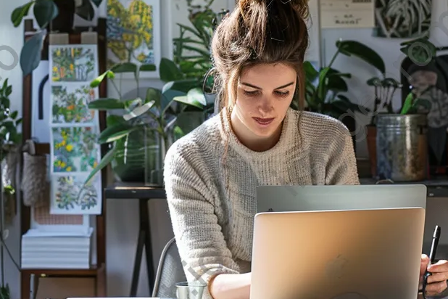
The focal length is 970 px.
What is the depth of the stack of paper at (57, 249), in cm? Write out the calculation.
Opposite edges: (20, 247), (91, 247)
Real size ≈ 26.2 cm
Size in pixels = 91 - 20 = 71 px
Depth = focal length × real size / size in pixels = 970 × 26.2 / 71 = 357.9 cm
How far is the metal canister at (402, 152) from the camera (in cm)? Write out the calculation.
Opposite edges: (402, 114), (402, 182)
Real size ≈ 23.6 cm
Size in pixels = 182 - 114 = 68 px
Depth = focal length × real size / size in pixels = 970 × 23.6 / 68 = 336.6 cm
